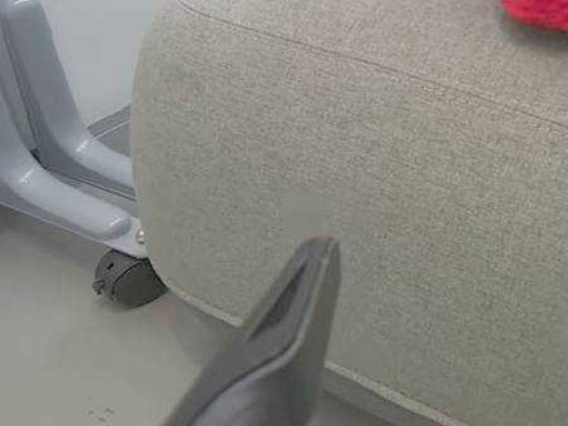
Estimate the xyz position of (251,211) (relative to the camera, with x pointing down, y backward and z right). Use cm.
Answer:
(-0.1, -39.1, -1.8)

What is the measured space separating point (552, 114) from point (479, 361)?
0.146 m

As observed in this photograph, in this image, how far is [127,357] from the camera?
23.25 inches

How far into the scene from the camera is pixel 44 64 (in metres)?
0.681

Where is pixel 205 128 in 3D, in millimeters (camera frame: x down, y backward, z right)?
(-51, -391, -45)

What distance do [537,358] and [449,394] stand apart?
2.95 inches

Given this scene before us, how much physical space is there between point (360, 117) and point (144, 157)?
0.174m

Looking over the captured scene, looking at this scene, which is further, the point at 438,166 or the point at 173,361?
the point at 173,361

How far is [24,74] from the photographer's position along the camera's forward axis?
0.670m

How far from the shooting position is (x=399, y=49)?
328 millimetres

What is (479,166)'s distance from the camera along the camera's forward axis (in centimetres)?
29.5

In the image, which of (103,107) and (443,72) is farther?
(103,107)

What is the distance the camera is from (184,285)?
482 millimetres

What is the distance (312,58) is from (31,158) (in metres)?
0.427

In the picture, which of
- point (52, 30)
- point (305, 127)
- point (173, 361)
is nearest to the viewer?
point (305, 127)

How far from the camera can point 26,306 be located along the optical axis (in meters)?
0.646

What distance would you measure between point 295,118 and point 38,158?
454mm

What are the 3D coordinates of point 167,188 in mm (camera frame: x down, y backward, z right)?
(-16, -438, -74)

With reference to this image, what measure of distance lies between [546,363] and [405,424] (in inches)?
5.97

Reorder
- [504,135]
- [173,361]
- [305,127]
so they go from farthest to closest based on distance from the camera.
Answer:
[173,361] > [305,127] > [504,135]

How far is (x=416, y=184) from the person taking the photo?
0.314 metres

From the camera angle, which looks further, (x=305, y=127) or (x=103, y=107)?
(x=103, y=107)

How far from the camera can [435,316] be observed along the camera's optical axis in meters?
0.338
